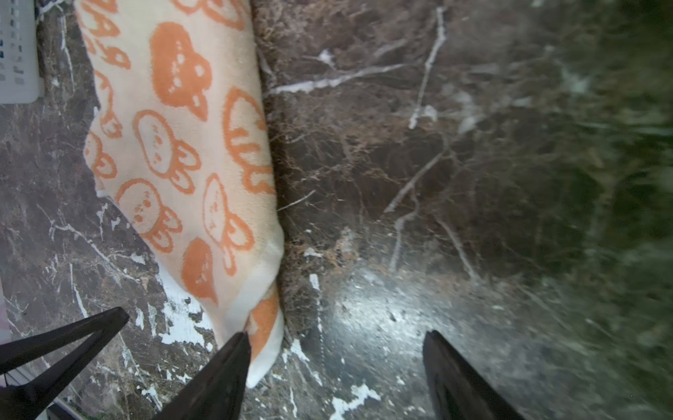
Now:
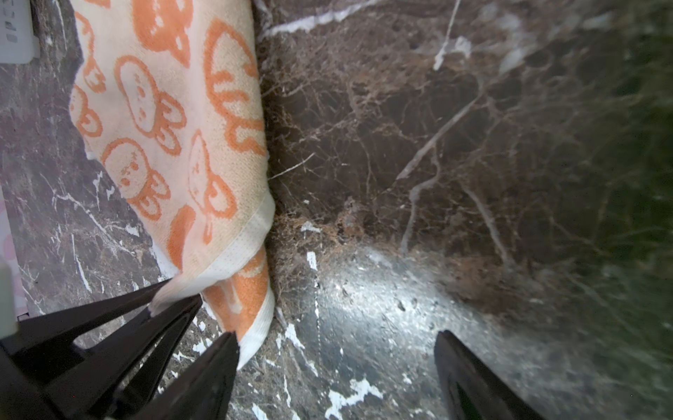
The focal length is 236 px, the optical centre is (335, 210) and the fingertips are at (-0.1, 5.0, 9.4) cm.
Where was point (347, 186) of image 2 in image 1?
[343, 218]
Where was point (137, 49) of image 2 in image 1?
[156, 104]
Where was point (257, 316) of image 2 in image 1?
[270, 334]
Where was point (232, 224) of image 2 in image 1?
[252, 255]
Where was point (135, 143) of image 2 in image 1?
[148, 183]
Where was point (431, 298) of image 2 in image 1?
[417, 309]
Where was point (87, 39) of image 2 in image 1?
[106, 93]
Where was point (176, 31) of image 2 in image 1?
[194, 91]
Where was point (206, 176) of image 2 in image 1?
[224, 215]
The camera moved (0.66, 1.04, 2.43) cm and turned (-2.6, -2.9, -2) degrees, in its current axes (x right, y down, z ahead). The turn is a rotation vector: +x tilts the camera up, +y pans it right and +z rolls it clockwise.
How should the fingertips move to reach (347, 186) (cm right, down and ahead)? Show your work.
In image 1: (343, 218)
Lens distortion: small, but non-square pixels can throw off triangulation
Estimated depth ≈ 12.8 cm
Right of the camera = (x - centre x) × depth / focal length = (347 - 335) × 12.8 / 236 = 0.7 cm
Down from the camera = (y - centre y) × depth / focal length = (186 - 210) × 12.8 / 236 = -1.3 cm
From the fingertips = (right, down, depth) - fingertips = (0.7, -1.3, 12.8) - (-0.1, 5.0, 9.4) = (0.8, -6.3, 3.4) cm
Between the fingers? no
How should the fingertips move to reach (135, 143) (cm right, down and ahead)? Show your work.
In image 1: (148, 183)
Lens distortion: small
Corrected for the turn = (148, 183) rotated by (2.6, 2.9, 2) degrees = (167, 167)
Shift in x = 167 - 135 = 32 px
Pixels from centre = 167 - 335 = -168 px
Depth = (focal length × move right - pixels from centre × move ahead) / shift = (236 × 0.66 - (-168) × 2.43) / 32 = (155.76 - (-408.24)) / 32 = 564 / 32 = 17.6 cm
Right of the camera ≈ -15.0 cm
Down from the camera ≈ -4.7 cm
From the fingertips = (right, down, depth) - fingertips = (-15.0, -4.7, 17.6) - (-0.1, 5.0, 9.4) = (-14.9, -9.7, 8.2) cm
Between the fingers? no
